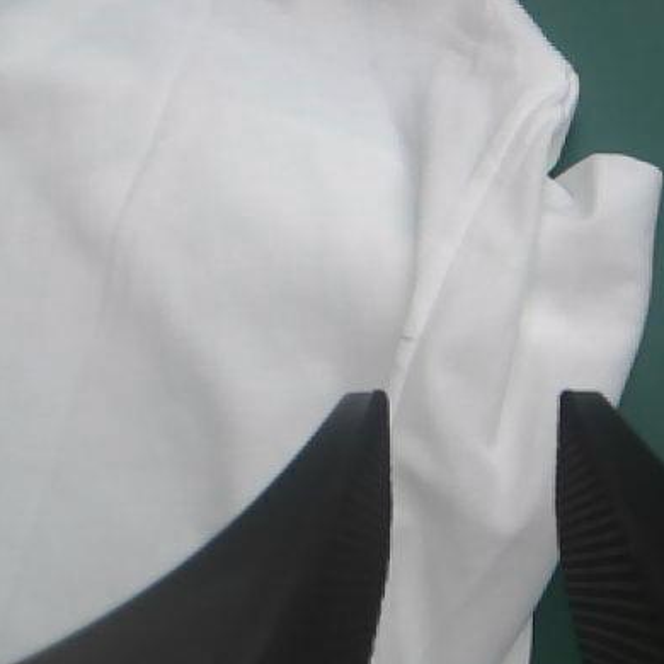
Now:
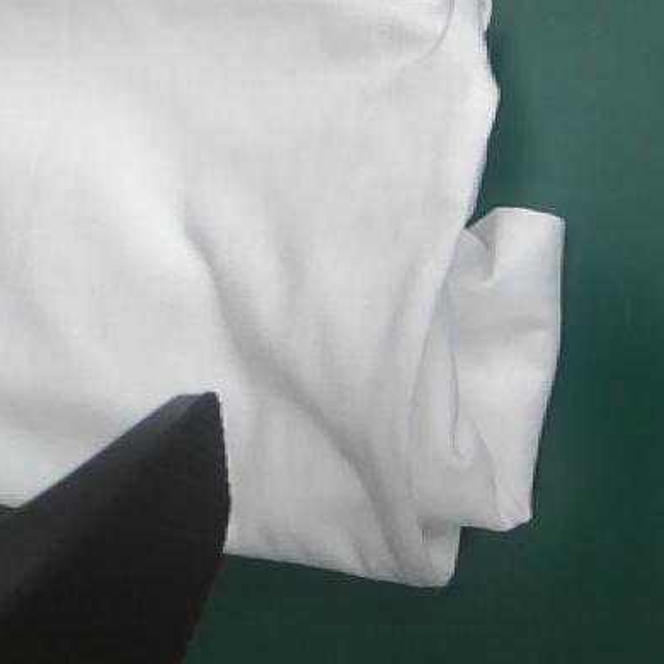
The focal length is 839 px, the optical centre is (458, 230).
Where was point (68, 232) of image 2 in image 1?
[128, 156]
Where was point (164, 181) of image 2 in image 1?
[236, 110]
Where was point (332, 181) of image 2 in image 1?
[414, 118]
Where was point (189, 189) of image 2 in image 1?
[262, 120]
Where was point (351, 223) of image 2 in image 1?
[431, 159]
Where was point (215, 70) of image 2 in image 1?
[299, 9]
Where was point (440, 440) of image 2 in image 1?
[518, 381]
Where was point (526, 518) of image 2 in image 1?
hidden
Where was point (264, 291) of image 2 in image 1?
[334, 223]
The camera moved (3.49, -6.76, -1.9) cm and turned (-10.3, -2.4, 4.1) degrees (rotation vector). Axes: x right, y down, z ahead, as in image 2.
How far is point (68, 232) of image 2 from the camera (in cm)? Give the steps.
Same point in image 1: (128, 156)
Lens distortion: small
With the camera's turn undone = (128, 156) rotated by (10.3, 2.4, -4.1) degrees = (149, 26)
Shift in y = 26 - 232 = -206 px
Pixels from centre = 26 - 230 = -204 px
Depth = (focal length · move down - pixels from centre · move ahead) / shift = (839 · (-6.76) - (-204) · (-1.9)) / (-206) = (-5671.64 - 387.6) / (-206) = -6059.24 / (-206) = 29.4 cm
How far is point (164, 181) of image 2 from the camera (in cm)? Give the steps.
Same point in image 1: (236, 110)
Lens distortion: small
With the camera's turn undone = (236, 110) rotated by (10.3, 2.4, -4.1) degrees = (251, -32)
Shift in y = -32 - 181 = -213 px
Pixels from centre = -32 - 230 = -262 px
Depth = (focal length · move down - pixels from centre · move ahead) / shift = (839 · (-6.76) - (-262) · (-1.9)) / (-213) = (-5671.64 - 497.8) / (-213) = -6169.44 / (-213) = 29.0 cm
